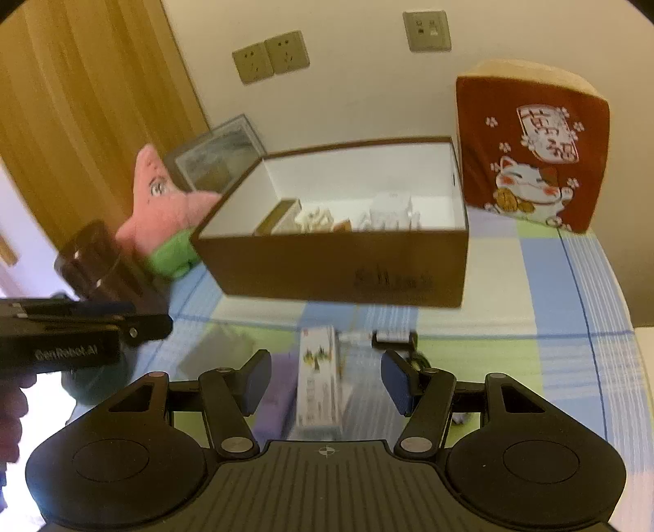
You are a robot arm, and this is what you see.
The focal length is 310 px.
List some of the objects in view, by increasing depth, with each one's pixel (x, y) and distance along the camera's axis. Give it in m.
white rectangular box: [318, 406], 0.267 m
brown cardboard box: [426, 266], 0.303 m
small brown box: [534, 137], 0.312 m
pink starfish plush toy: [160, 226], 0.448 m
small brown box: [281, 219], 0.454 m
wall socket: [287, 52], 0.509 m
wall socket: [252, 62], 0.538 m
picture frame: [213, 160], 0.616 m

